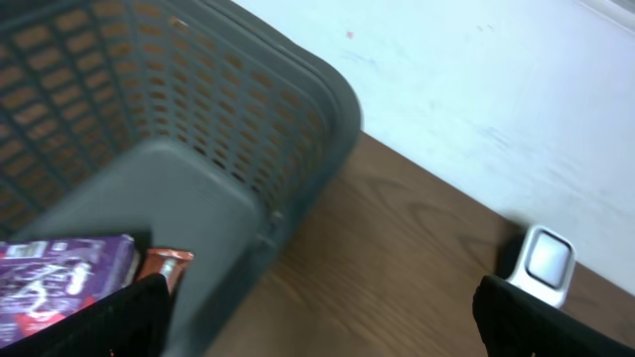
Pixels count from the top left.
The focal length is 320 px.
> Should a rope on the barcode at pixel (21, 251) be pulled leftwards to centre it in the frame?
no
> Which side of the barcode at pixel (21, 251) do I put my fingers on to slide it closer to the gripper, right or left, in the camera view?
left
